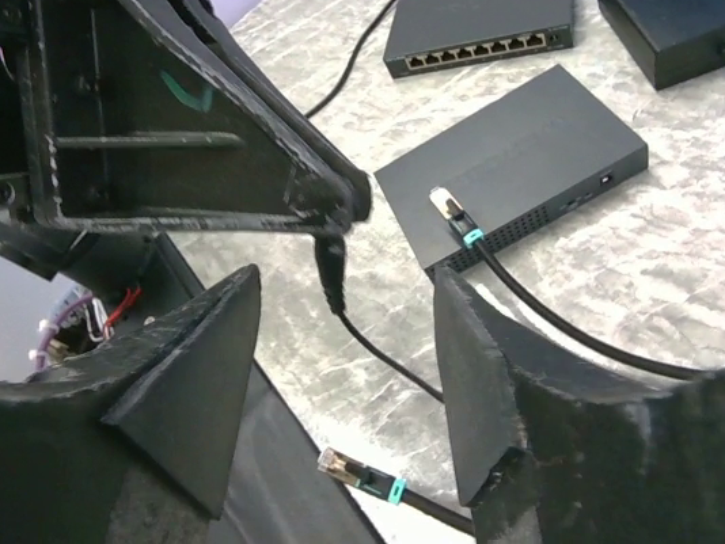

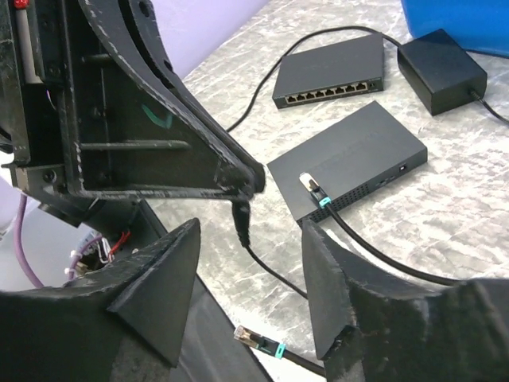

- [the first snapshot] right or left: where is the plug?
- right
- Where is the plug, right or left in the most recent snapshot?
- right
